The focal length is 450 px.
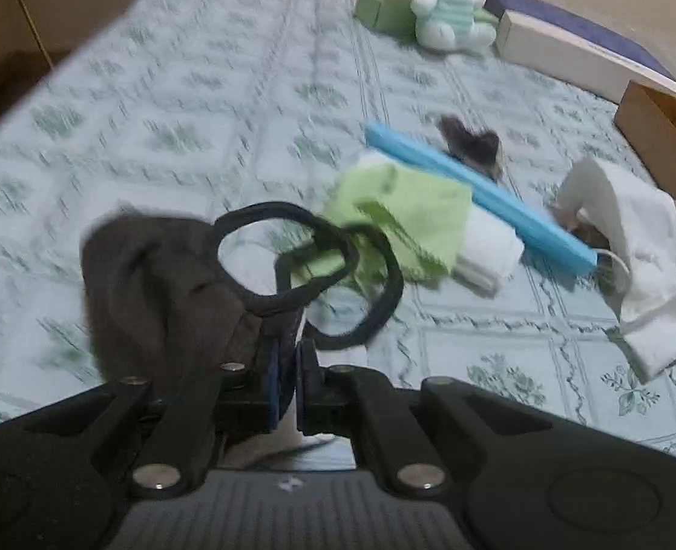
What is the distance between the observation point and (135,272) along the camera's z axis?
0.15 metres

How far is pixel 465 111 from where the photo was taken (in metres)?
0.40

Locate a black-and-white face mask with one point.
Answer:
(157, 289)

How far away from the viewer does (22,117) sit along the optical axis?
267mm

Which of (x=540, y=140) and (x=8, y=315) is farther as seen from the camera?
(x=540, y=140)

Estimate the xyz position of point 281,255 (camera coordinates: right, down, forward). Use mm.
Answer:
(-28, -10, 228)

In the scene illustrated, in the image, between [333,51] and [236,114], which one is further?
[333,51]

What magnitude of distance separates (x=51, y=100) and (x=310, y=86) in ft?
0.73

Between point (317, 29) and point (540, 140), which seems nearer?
point (540, 140)

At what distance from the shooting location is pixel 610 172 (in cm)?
26.2

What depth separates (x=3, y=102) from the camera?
3.561 feet

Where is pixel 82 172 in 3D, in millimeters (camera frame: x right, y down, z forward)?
(-163, -64, 250)

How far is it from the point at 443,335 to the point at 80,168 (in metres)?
0.24

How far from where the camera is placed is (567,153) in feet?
1.29

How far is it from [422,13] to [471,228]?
1.121 feet

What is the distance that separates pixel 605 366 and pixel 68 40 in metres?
1.70

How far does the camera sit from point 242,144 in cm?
29.9

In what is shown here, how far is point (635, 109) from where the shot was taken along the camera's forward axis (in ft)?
1.42
